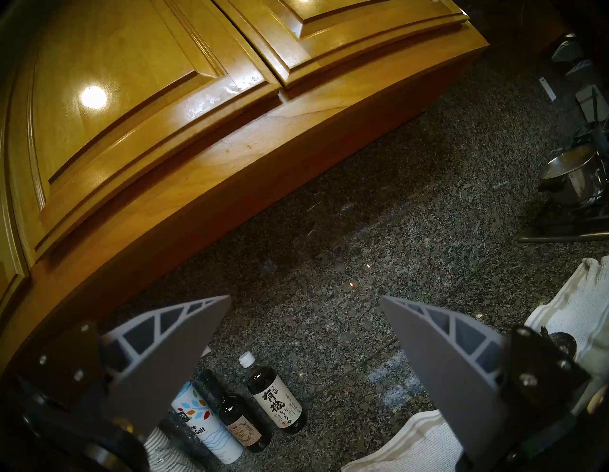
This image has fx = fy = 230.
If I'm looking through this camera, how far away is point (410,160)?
0.598 m or so.
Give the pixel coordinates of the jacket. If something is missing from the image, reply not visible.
not visible
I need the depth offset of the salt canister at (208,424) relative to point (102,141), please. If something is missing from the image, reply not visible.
The salt canister at (208,424) is 0.205 m farther back.
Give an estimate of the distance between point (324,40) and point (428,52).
They're about 0.181 m apart.
